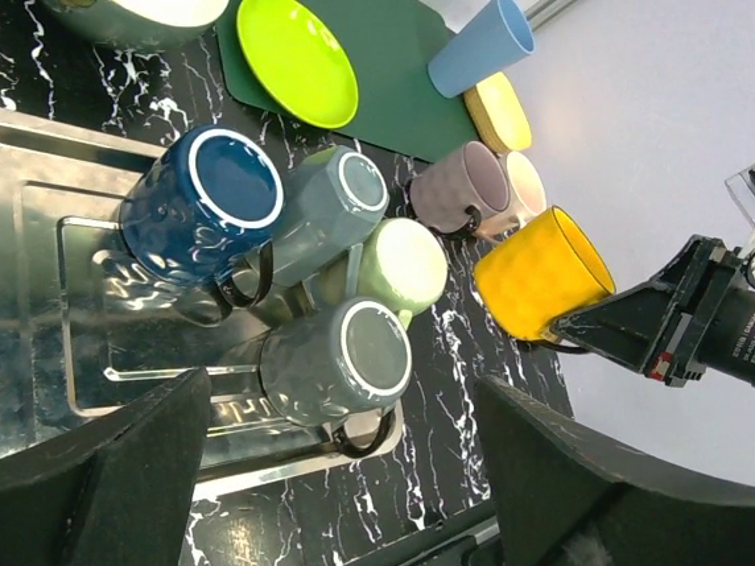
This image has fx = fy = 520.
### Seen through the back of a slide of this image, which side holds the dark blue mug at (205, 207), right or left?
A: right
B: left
A

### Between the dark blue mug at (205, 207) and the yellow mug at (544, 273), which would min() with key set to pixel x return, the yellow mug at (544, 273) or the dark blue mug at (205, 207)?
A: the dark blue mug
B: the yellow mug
A

